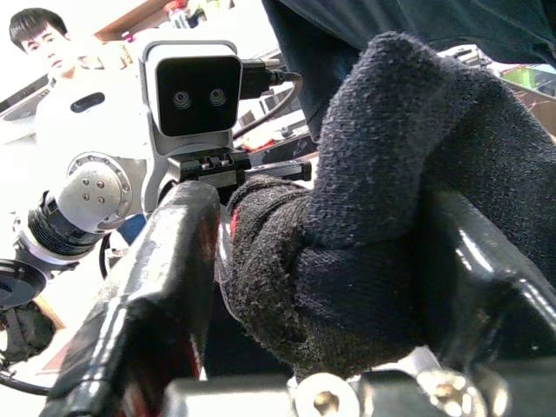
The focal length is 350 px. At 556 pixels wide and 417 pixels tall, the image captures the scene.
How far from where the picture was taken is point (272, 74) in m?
0.203

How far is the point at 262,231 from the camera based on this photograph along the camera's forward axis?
0.284 ft

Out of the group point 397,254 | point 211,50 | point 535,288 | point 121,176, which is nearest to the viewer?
point 535,288

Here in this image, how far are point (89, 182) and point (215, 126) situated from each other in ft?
0.422

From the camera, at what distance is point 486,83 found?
8.5 cm

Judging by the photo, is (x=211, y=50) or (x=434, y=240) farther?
(x=211, y=50)

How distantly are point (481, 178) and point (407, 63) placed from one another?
4.0 cm

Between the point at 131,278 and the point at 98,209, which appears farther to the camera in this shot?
the point at 98,209

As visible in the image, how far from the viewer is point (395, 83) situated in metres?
0.068

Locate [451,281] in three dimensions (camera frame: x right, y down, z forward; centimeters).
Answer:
(3.3, 1.4, 6.6)

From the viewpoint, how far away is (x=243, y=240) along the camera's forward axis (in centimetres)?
9.2

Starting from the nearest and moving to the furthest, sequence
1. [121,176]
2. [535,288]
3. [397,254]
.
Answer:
[535,288] → [397,254] → [121,176]

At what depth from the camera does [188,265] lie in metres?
0.062

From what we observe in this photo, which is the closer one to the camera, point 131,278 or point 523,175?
point 131,278

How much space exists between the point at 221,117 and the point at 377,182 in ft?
0.397

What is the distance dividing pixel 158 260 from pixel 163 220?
13 mm

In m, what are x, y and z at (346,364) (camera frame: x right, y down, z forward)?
(0.015, 0.036, 0.080)

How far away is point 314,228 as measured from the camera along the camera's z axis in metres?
0.078

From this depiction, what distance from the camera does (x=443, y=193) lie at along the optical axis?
0.076 metres

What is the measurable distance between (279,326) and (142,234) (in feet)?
0.120

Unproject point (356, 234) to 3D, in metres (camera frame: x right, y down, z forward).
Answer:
(0.016, 0.006, 0.074)

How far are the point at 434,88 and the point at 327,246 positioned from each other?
40 millimetres

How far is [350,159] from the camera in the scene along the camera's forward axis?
0.232 feet
